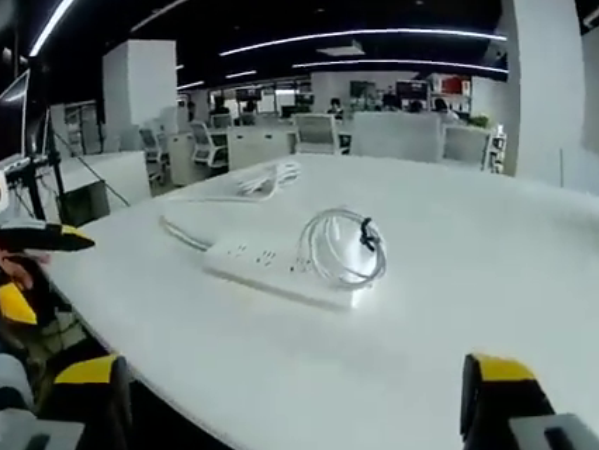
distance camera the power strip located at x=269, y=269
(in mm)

Approx. 356 mm

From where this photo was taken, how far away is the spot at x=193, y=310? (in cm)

Approx. 29.7 cm

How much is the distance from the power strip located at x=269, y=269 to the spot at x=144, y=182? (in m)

Approx. 2.145 m

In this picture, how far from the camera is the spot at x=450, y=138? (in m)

Approx. 2.124 m

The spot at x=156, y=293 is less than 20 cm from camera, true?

No

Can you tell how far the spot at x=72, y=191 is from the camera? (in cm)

Approx. 163.7 cm

